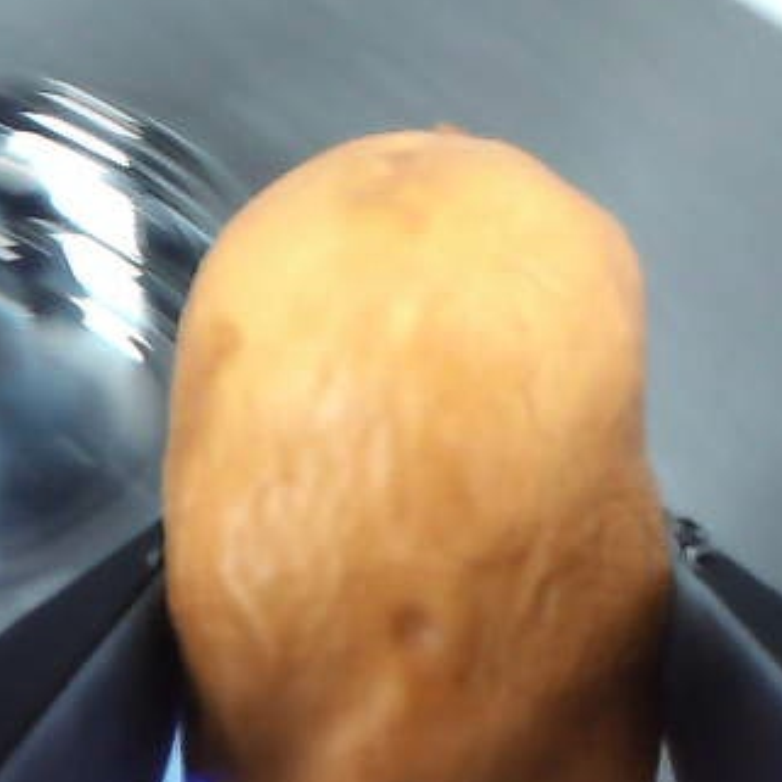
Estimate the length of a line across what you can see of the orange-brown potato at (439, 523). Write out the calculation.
True size: about 4.9 cm
Edges: (169, 523), (661, 523)
Size in the image = 661 - 169 = 492 px
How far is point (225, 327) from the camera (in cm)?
10.1
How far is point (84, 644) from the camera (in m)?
0.09
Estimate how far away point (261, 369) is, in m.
0.10
